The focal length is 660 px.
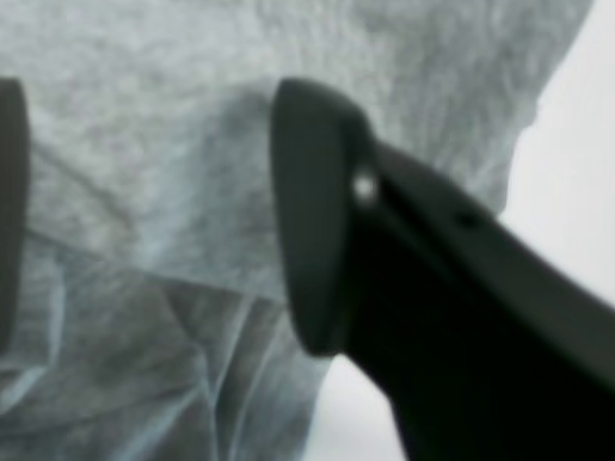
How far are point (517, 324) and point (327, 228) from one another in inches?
1.19

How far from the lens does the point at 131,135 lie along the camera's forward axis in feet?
0.431

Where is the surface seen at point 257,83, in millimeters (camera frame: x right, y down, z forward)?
(-11, -32, 141)

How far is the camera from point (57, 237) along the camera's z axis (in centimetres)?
13.2

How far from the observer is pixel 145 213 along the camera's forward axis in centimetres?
13.6

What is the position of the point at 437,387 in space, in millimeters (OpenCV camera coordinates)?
(14, 18, 84)

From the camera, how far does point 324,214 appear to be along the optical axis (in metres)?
0.096

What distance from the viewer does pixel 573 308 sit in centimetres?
7.2

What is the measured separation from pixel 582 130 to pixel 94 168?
0.150m

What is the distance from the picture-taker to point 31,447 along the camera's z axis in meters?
0.140

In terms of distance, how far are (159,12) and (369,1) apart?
0.047m

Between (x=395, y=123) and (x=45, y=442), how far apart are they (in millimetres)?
106

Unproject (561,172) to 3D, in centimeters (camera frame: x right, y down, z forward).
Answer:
(7.2, -1.8, 21.6)

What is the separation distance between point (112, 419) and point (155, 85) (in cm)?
7.4

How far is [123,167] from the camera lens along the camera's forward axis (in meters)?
0.132

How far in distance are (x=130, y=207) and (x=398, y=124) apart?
0.211ft

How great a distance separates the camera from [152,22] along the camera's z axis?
0.136m

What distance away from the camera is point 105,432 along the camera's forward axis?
14.4 centimetres
